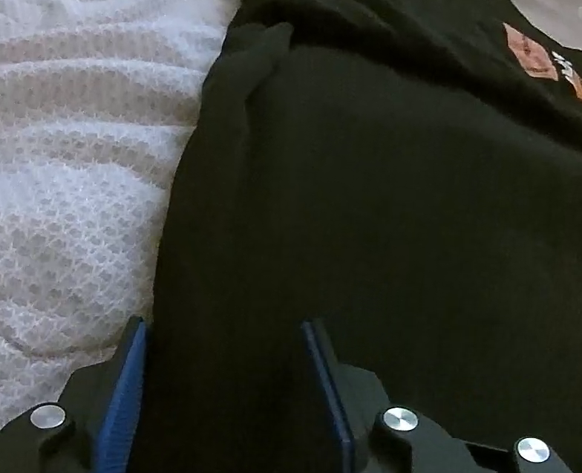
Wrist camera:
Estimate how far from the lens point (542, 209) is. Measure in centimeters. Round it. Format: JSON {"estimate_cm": 20}
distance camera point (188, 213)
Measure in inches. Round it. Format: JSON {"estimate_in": 5}
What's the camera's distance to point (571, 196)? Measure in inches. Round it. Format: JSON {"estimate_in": 9}
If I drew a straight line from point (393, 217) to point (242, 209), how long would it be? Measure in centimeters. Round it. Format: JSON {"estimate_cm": 6}
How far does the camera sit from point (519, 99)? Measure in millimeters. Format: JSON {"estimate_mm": 259}
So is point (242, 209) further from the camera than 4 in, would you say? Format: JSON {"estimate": true}
